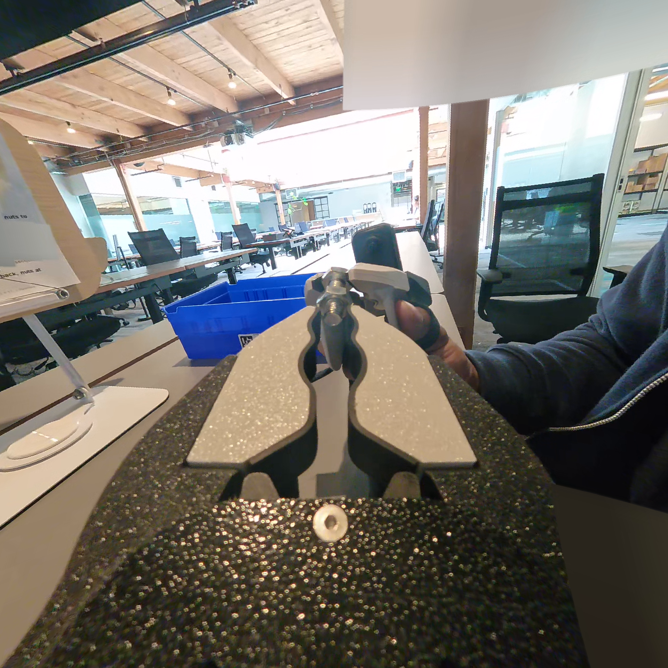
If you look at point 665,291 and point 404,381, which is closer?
point 404,381

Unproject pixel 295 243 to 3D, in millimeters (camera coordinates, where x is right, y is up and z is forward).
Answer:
(-643, 1530, 4731)

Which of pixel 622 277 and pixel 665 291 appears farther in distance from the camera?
pixel 622 277

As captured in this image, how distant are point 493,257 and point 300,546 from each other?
1.716m

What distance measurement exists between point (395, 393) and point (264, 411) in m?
0.037

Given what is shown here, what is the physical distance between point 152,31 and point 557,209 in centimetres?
432.0

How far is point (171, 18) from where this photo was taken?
2928mm

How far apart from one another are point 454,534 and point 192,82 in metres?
6.577

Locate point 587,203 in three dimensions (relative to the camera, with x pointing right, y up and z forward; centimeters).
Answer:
(120.0, 61.6, 132.5)

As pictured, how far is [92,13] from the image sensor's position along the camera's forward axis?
1.906 m

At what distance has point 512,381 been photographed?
0.862ft

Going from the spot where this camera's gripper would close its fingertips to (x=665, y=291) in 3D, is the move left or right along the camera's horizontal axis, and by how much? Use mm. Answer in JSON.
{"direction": "right", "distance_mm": 276}

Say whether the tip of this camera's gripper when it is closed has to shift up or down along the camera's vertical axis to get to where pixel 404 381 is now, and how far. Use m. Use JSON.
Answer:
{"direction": "down", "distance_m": 0.026}

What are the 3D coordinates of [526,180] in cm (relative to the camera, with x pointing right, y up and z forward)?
(241.0, 192.5, 351.3)

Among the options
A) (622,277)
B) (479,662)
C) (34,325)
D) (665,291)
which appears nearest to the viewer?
(479,662)

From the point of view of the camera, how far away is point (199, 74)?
4648mm

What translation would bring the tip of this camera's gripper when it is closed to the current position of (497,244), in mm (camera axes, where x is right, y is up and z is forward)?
(854, 458, 1321)

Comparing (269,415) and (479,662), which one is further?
(269,415)

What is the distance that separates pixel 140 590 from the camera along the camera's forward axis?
0.041 m

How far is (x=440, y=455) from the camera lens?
64 millimetres

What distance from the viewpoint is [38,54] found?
351.9 centimetres

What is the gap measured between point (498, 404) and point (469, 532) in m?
0.250

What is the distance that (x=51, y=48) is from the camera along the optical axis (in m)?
3.466

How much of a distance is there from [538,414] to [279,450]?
0.287 metres

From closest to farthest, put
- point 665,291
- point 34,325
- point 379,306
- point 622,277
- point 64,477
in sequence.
point 379,306
point 665,291
point 64,477
point 34,325
point 622,277

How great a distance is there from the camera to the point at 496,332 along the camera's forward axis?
138.9 centimetres

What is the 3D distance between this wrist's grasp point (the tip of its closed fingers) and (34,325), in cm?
44.5
